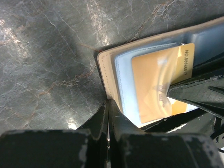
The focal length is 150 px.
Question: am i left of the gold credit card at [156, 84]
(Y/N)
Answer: Y

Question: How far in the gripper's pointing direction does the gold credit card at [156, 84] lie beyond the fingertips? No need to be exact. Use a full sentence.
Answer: Projected onto the approach axis, the distance from the fingertips to the gold credit card at [156, 84] comes to 1cm.

